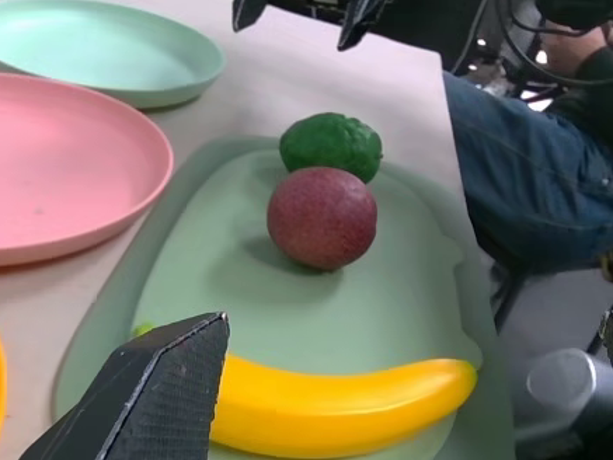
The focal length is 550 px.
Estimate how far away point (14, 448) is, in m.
0.200
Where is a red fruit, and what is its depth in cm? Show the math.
Location: (320, 213)
Endpoints: (268, 218), (376, 218)
Size in pixels = 376 - 268 = 108 px
Actual size ≈ 6.0 cm
Depth = focal length · actual size / size in pixels = 550 · 6.0 / 108 = 30.6 cm
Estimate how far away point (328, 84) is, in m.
0.559
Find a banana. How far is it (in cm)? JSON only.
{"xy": [274, 413], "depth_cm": 20.5}
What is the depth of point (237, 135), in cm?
41.3
